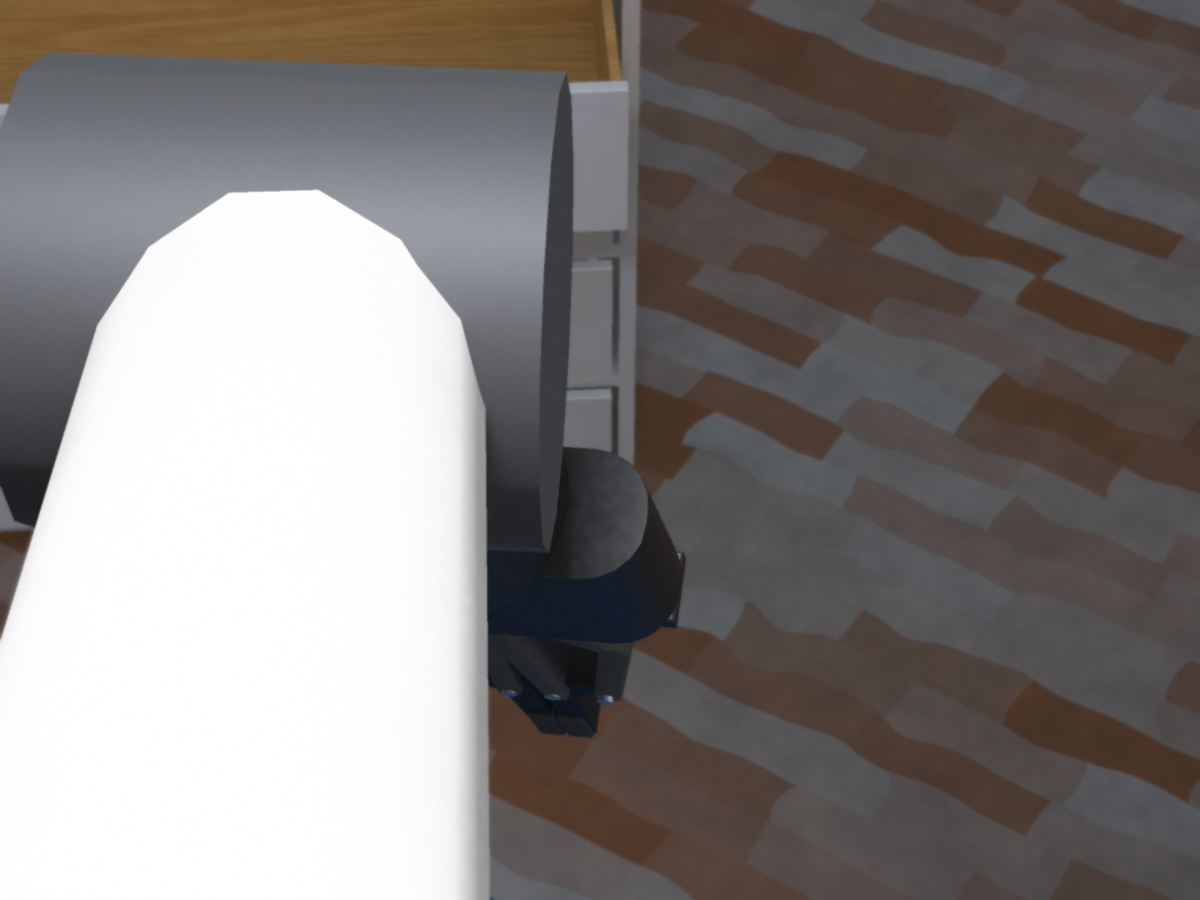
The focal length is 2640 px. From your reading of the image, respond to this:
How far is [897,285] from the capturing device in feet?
8.790

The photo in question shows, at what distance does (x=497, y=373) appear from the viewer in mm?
473

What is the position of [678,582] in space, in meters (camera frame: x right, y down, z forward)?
(0.020, 0.033, 0.660)

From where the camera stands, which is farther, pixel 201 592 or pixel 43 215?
pixel 43 215

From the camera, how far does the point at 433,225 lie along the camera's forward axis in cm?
47.4

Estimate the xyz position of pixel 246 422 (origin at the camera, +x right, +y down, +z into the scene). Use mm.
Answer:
(-53, -4, 394)

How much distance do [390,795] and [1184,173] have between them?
2592 millimetres

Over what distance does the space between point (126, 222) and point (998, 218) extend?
2344 millimetres

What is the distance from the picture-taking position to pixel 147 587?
0.351 metres

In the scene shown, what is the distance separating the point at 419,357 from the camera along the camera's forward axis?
440 mm

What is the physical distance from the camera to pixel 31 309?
47.6 centimetres

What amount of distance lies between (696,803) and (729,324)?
60.5 centimetres

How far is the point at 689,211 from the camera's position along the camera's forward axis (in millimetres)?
2764

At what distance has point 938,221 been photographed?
275.3cm

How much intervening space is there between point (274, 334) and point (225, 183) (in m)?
0.065

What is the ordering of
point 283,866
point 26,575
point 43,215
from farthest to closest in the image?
point 43,215, point 26,575, point 283,866

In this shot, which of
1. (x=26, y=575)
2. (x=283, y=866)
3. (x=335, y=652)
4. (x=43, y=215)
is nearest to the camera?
(x=283, y=866)

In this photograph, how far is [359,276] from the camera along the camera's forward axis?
17.78 inches

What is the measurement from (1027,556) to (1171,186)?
58.1cm

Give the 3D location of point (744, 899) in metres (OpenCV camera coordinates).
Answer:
(0.117, 0.364, 2.135)

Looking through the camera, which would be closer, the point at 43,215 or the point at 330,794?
the point at 330,794

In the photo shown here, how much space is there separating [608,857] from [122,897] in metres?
1.897

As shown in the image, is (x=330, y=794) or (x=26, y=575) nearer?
(x=330, y=794)
